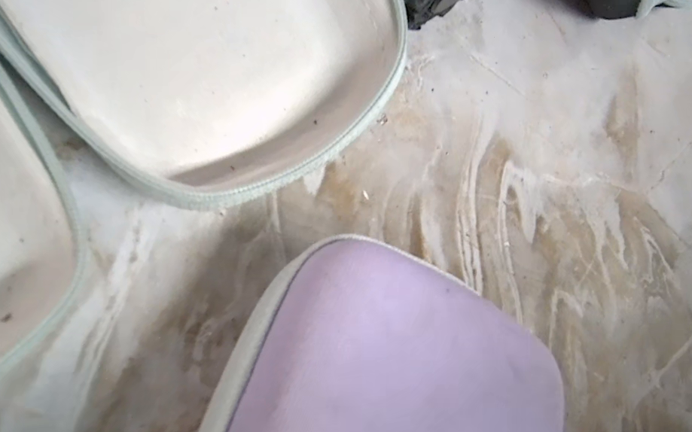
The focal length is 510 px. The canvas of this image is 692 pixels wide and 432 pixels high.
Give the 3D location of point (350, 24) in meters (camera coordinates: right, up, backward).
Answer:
(0.000, 0.046, -0.141)

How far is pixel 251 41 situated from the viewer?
0.450ft

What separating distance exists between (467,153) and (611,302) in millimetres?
86

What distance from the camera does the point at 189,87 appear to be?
0.128 metres

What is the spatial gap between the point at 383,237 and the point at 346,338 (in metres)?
0.069

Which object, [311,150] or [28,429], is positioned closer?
[28,429]

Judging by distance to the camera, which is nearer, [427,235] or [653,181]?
[427,235]

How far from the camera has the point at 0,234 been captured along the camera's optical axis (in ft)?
0.304

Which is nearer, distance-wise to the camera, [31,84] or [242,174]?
[31,84]

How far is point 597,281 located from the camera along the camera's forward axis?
0.219m

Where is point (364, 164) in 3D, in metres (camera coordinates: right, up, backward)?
(0.005, 0.014, -0.168)

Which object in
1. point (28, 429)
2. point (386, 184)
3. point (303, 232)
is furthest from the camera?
point (386, 184)

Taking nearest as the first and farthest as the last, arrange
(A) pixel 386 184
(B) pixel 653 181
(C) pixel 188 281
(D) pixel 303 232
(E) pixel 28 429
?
(E) pixel 28 429 → (C) pixel 188 281 → (D) pixel 303 232 → (A) pixel 386 184 → (B) pixel 653 181

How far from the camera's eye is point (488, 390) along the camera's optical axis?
109 millimetres

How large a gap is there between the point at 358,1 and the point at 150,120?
6.2 centimetres

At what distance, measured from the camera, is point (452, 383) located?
0.105 meters

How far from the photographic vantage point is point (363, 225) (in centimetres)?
16.0

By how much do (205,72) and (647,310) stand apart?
0.206 m

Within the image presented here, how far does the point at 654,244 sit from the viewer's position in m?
0.251

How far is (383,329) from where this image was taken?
10.1 cm

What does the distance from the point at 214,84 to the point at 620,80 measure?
22.2cm

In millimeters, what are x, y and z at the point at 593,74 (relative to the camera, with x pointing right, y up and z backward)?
(113, 60, -263)

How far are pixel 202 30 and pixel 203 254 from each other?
0.054 meters
